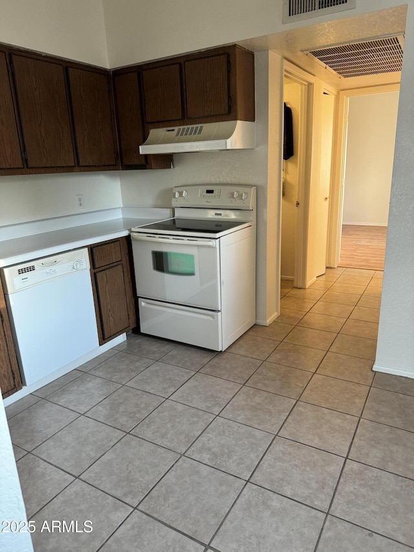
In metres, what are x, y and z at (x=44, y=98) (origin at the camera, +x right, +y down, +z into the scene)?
(-1.12, -1.23, 2.71)

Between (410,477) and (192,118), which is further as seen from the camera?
(192,118)

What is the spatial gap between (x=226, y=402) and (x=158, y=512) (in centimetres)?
83

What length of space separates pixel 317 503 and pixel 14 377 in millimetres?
1816

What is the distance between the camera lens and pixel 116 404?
240 cm

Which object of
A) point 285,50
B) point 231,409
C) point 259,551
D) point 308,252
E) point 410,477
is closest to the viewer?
point 259,551

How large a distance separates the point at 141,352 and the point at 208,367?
1.95 ft

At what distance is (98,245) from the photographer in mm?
2826

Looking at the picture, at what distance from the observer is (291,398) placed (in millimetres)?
2387

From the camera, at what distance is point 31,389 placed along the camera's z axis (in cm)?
258

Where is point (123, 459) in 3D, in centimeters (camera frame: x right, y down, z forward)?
(-42, 92, 196)

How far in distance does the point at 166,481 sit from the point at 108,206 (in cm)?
260

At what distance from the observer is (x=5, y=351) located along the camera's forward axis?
2295 mm

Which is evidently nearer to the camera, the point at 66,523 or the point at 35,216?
the point at 66,523

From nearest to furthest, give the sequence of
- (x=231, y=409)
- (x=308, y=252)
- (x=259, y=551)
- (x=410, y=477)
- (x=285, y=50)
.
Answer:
(x=259, y=551) < (x=410, y=477) < (x=231, y=409) < (x=285, y=50) < (x=308, y=252)

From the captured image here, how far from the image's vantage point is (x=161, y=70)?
2961mm

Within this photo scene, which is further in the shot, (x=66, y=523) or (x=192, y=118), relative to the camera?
(x=192, y=118)

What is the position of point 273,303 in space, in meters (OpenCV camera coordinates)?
(0.61, 0.25, 3.56)

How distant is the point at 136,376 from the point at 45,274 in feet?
3.01

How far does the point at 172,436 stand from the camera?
82.9 inches

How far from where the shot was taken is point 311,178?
161 inches

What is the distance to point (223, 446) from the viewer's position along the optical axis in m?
2.01

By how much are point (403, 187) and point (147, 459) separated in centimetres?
208
